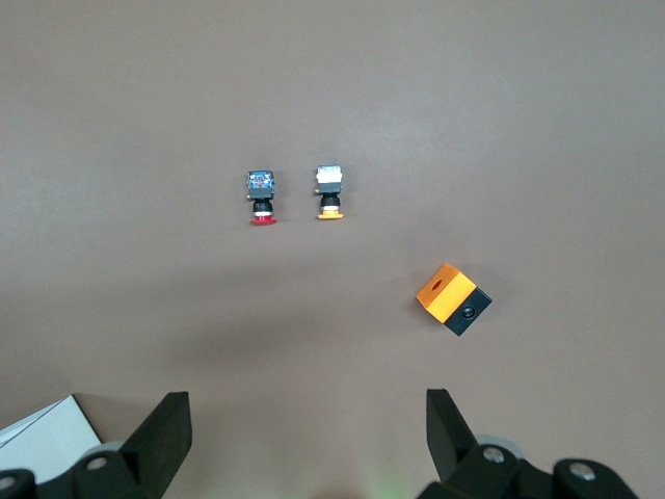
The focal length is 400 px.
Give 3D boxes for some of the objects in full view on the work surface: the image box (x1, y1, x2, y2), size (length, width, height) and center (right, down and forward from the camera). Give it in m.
orange and black block: [417, 264, 491, 336]; [0.074, 0.071, 0.076]; [0.175, 0.068, 0.599] m

